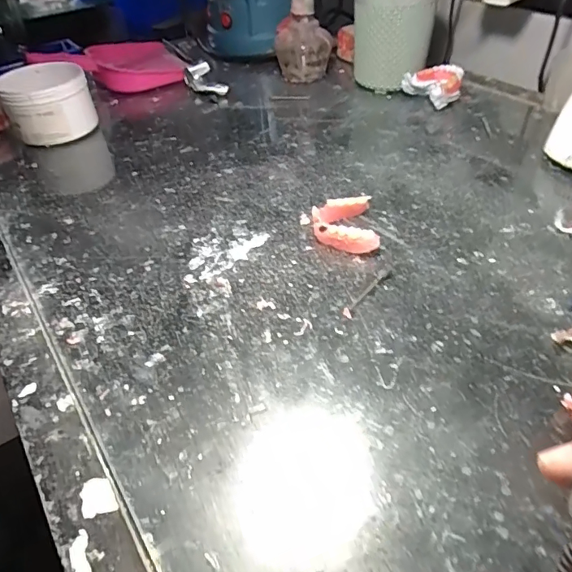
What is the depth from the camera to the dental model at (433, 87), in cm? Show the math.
Opposite edges: (400, 86), (461, 86)
True size across the line of sight ≈ 7.2 cm
Size in pixels = 461 - 400 = 61 px
Focal length ≈ 460 px
Distance = focal length × true size / size in pixels = 460 × 7.2 / 61 = 54.3 cm
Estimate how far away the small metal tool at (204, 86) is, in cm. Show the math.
Opposite edges: (193, 64), (222, 96)
True size across the line of sight ≈ 5.6 cm
Size in pixels = √((222 - 193)² + (96 - 64)²) = 43 px
Distance = focal length × true size / size in pixels = 460 × 5.6 / 43 = 59.9 cm
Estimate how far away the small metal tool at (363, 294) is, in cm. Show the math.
Opposite edges: (387, 269), (344, 317)
True size across the line of sight ≈ 4.5 cm
Size in pixels = √((387 - 344)² + (317 - 269)²) = 64 px
Distance = focal length × true size / size in pixels = 460 × 4.5 / 64 = 32.3 cm
